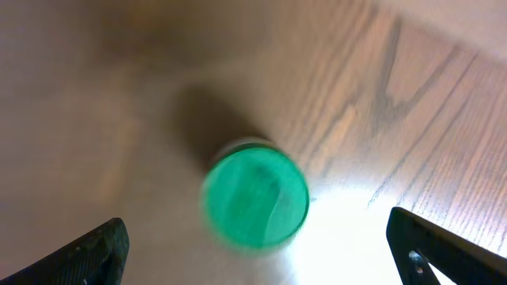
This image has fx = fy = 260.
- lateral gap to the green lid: right: 3 mm
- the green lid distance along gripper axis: 49 mm
